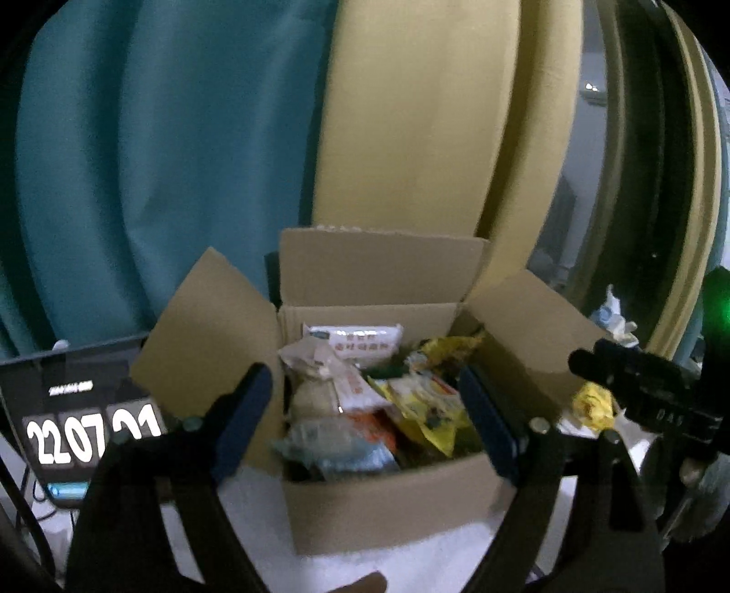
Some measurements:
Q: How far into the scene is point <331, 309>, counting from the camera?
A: 36.1 cm.
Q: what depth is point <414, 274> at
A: 35.3 cm.
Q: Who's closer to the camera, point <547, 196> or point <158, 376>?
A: Point <158, 376>.
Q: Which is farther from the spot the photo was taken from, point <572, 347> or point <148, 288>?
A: Point <572, 347>.
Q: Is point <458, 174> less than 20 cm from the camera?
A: Nope.
